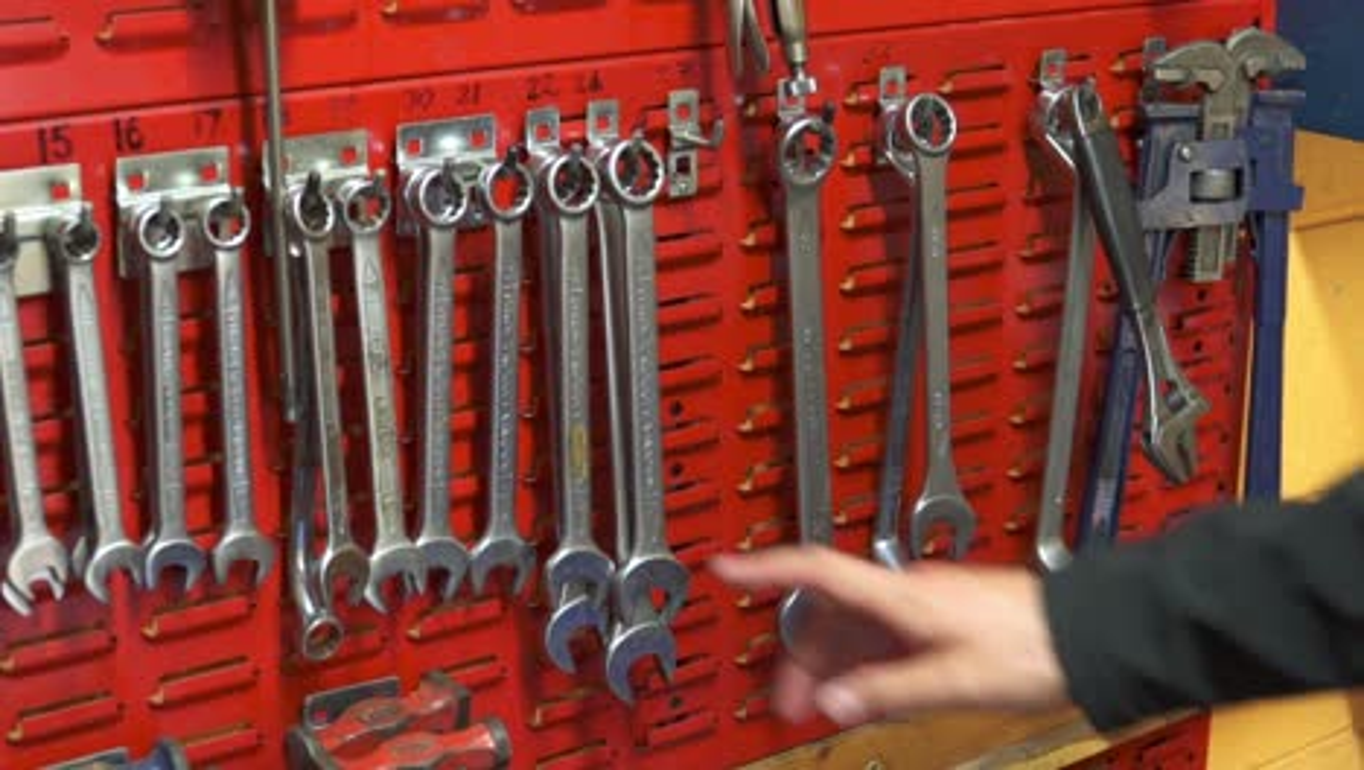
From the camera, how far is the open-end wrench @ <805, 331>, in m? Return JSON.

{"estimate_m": 1.788}

